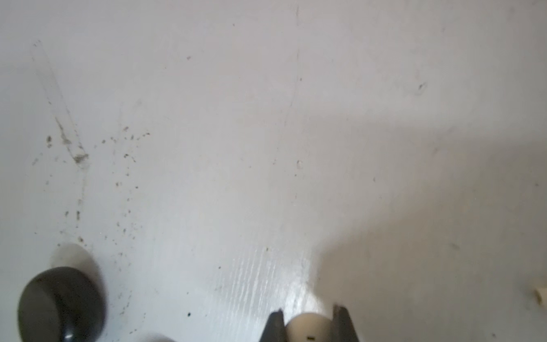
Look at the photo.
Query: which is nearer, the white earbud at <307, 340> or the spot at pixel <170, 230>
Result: the white earbud at <307, 340>
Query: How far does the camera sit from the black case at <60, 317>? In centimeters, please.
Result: 15.0 centimeters
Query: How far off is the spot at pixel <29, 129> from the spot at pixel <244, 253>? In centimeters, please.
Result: 16.9 centimeters
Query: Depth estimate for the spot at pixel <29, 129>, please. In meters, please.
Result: 0.193 meters
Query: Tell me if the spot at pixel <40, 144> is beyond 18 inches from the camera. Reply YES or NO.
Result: NO
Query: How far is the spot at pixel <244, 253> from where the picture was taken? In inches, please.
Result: 4.9 inches
